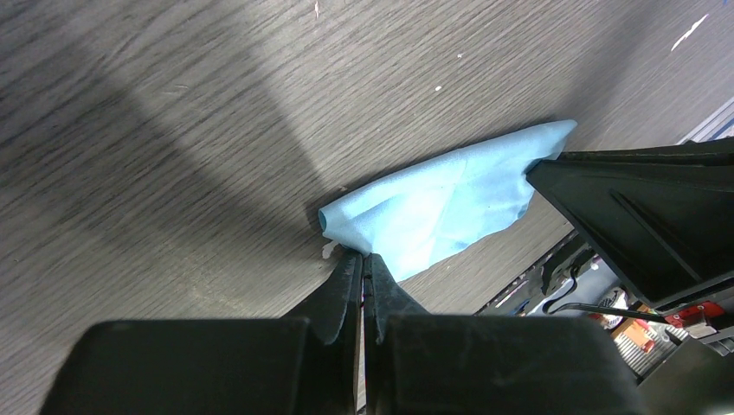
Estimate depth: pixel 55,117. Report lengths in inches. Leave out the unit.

2.7

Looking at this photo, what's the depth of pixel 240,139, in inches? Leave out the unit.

3.7

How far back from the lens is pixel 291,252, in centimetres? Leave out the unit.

13.0

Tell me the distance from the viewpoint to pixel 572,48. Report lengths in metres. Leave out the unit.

0.152

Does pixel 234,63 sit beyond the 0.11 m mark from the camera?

No.

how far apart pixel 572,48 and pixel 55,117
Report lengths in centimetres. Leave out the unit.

17.2

